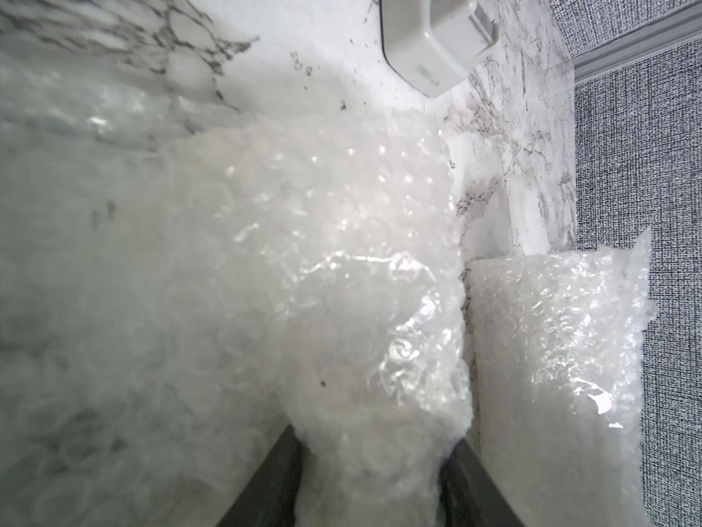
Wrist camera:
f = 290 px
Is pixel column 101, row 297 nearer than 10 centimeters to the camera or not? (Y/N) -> Y
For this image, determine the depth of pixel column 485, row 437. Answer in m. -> I'd estimate 0.198 meters.
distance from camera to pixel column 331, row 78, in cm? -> Estimated at 11.8 centimeters.
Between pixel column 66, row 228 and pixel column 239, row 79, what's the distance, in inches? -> Roughly 2.4 inches in a straight line.
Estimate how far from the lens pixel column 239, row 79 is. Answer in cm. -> Somewhere near 9.3 centimeters.
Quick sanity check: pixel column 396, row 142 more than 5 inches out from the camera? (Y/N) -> N
